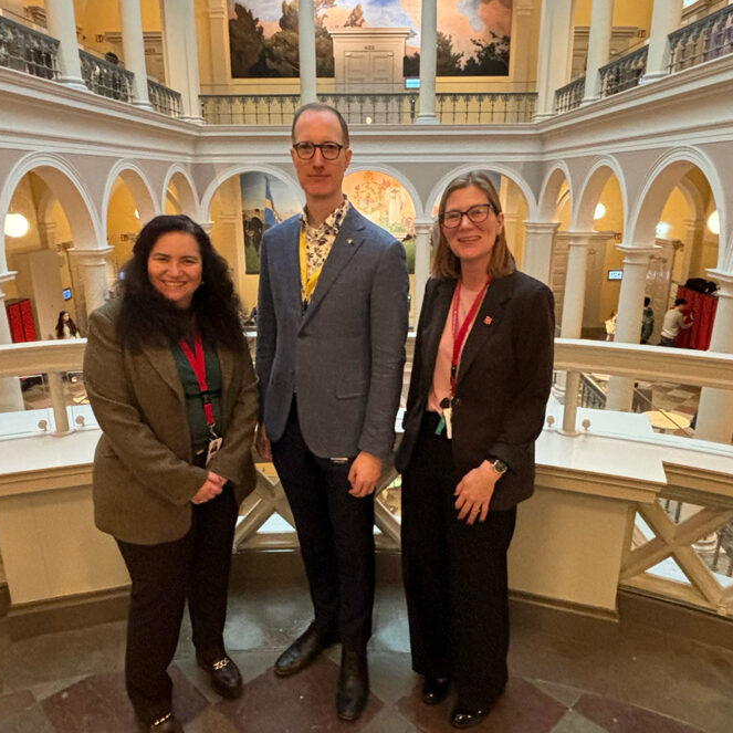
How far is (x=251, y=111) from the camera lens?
60.4ft

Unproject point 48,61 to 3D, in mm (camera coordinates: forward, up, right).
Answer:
(8847, 4474, -4669)

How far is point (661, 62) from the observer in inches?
343

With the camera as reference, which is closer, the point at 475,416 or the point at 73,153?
the point at 475,416

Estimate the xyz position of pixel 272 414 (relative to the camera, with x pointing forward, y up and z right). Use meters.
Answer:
(2.12, -0.17, -0.33)

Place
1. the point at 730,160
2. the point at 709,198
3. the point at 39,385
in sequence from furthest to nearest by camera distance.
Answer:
the point at 709,198 → the point at 39,385 → the point at 730,160

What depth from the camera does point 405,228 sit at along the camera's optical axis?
63.4 ft

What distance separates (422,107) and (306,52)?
9.62 feet

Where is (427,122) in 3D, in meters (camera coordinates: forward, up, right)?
(14.30, 5.76, 1.43)

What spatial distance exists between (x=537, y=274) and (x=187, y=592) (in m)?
14.3

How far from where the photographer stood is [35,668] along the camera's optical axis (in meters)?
2.39

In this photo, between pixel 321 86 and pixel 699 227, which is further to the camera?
pixel 321 86

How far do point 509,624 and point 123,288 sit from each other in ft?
6.10

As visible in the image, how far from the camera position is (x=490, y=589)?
6.74ft

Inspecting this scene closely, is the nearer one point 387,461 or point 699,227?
point 387,461

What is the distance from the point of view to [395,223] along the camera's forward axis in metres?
19.2

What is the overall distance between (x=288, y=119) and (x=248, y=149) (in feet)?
11.2

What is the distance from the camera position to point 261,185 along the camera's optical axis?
18793mm

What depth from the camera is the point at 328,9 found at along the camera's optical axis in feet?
60.3

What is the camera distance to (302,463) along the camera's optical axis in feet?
7.07

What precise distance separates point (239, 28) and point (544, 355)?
786 inches

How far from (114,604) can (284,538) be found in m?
0.77

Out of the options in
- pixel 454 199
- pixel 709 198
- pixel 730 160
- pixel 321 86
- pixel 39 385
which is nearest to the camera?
pixel 454 199
